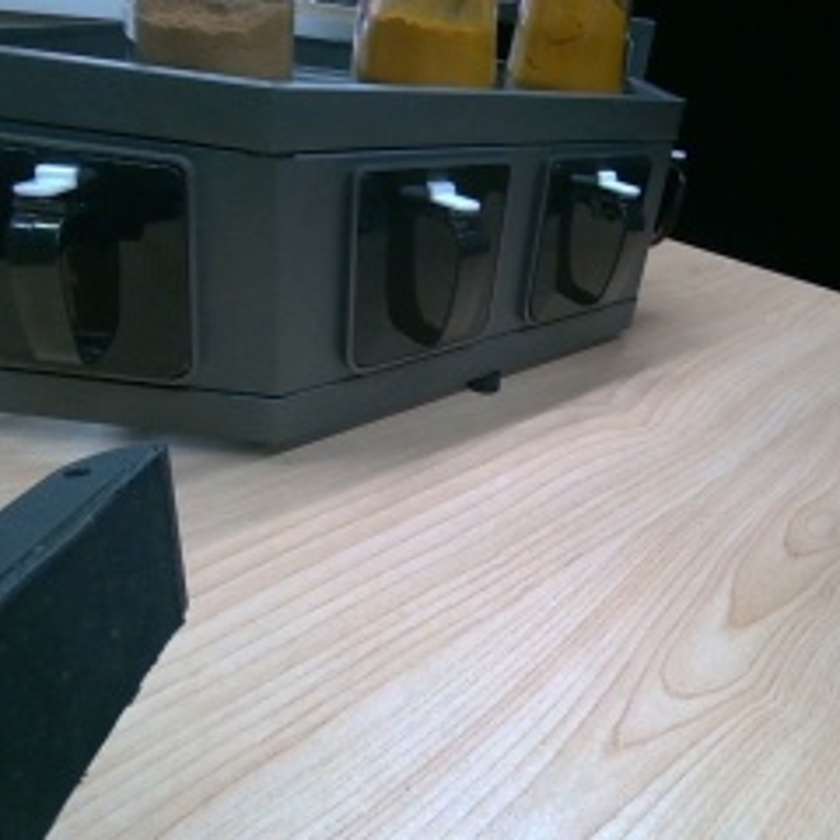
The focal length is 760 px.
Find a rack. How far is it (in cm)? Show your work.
Pixel: (299, 264)
Edges: (217, 439), (250, 81)
Apparent size = √((250 − 217)² + (439 − 81)²) = 360 px
True size ≈ 15.0 cm
Distance from the camera = focal length × true size ÷ apparent size = 760 × 15.0 ÷ 360 = 31.7 cm
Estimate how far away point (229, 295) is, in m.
0.305
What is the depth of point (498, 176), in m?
0.358
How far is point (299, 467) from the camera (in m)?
0.345
